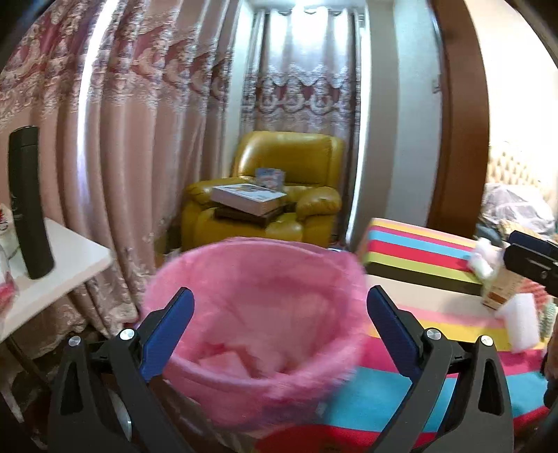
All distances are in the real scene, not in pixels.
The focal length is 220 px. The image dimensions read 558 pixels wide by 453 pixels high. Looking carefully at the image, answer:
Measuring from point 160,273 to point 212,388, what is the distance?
16.2 centimetres

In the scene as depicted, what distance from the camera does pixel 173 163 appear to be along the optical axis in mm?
1142

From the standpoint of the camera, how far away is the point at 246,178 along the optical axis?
161.5 cm

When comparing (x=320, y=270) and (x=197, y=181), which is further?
(x=197, y=181)

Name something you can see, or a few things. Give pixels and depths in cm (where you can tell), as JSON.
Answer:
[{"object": "yellow armchair", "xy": [289, 164], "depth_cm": 154.8}, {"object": "black bottle", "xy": [30, 202]}, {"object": "pink-lined trash bin", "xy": [255, 314]}, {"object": "white table", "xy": [70, 272]}, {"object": "striped cloth", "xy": [419, 251], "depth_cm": 40.1}, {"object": "small carton", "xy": [497, 291]}]

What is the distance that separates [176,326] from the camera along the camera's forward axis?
8.7 cm

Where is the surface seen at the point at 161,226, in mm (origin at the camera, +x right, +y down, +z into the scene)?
(-726, -20, 1164)

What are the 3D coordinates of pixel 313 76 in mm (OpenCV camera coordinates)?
(284, -1368, 1545)

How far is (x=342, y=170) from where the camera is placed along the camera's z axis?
174.5 centimetres

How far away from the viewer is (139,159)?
83.0cm

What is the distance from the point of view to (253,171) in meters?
1.637

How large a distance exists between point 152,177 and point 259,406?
1.194 m

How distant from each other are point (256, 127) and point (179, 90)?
3.238 feet

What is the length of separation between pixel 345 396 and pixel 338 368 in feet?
0.123

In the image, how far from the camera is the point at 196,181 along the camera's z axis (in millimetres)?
1397

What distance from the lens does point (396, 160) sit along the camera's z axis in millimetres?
1407

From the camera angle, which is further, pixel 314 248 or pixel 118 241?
pixel 118 241

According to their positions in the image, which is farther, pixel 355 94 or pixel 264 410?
pixel 355 94
